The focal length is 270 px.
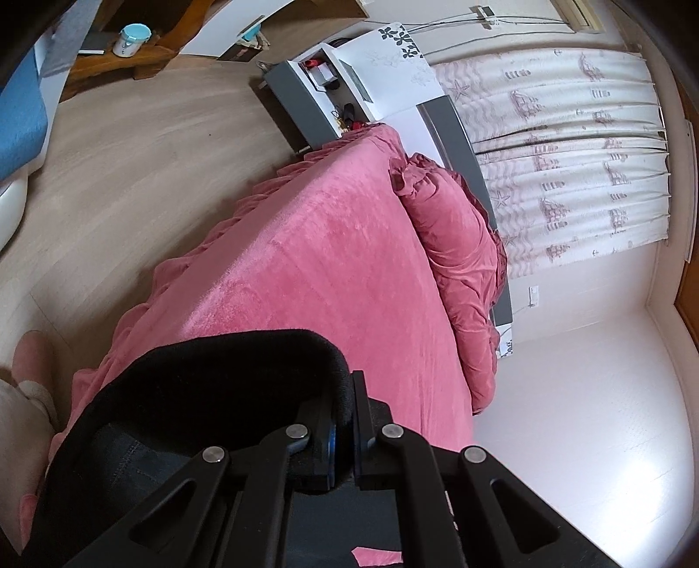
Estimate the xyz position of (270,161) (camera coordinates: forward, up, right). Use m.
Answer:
(1.044, 0.631, -0.329)

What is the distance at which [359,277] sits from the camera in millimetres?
455

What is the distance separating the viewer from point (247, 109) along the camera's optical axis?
956mm

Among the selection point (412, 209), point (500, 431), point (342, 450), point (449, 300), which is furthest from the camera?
point (500, 431)

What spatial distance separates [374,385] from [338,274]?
18.3cm

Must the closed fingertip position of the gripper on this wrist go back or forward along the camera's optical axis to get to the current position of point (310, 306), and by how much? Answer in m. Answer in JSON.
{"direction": "forward", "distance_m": 0.200}

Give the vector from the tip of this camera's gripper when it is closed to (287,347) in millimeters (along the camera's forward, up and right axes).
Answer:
(-22, 16, -23)

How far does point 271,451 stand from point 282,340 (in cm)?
5.0

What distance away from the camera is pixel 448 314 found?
1.14 metres

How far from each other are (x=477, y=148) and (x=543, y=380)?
2.00 metres

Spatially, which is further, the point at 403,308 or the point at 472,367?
the point at 472,367

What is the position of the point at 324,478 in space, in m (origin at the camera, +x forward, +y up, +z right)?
(0.062, -0.049, -0.005)

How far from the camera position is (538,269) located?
165.2 centimetres

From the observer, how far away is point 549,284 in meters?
1.76

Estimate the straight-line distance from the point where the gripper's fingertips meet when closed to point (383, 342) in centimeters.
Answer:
35.4

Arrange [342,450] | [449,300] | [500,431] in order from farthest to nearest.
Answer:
[500,431]
[449,300]
[342,450]

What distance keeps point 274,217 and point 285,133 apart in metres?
1.15

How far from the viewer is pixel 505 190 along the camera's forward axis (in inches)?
54.93

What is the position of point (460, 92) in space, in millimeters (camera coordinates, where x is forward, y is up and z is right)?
(1071, 1205, 669)

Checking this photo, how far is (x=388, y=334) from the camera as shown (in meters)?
0.50

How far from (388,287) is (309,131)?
0.99 metres

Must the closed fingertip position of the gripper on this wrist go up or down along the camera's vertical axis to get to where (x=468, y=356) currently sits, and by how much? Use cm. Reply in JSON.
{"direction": "down", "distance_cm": 24.5}

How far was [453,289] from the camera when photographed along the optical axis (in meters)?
1.07

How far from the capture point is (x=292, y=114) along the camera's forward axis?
1.04m

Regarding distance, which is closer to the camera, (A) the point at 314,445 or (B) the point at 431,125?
(A) the point at 314,445

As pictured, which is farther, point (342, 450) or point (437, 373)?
point (437, 373)

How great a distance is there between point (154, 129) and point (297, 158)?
78.2 centimetres
